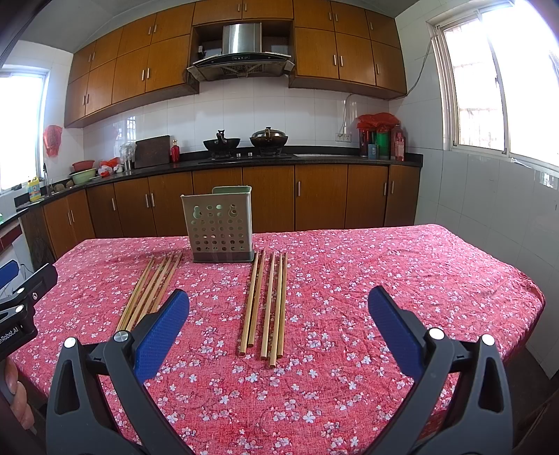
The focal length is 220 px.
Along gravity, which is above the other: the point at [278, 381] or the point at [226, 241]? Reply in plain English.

It's the point at [226, 241].

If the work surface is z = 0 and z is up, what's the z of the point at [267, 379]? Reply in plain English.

Its height is 0.0 cm.

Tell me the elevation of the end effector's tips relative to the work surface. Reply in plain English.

The tips are 13.4 cm up.

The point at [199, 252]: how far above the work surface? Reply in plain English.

It's 2.0 cm up.

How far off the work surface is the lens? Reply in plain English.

It's 21.4 cm up.

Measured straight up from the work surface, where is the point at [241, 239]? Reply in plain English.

Its height is 4.7 cm.

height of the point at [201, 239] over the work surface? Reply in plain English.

It's 4.9 cm up.

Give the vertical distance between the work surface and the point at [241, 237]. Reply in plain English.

Its height is 5.2 cm.

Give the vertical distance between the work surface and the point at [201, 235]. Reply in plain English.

Its height is 5.8 cm.

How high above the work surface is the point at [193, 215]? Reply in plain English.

Its height is 9.9 cm.

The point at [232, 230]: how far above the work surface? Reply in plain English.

Its height is 6.6 cm.

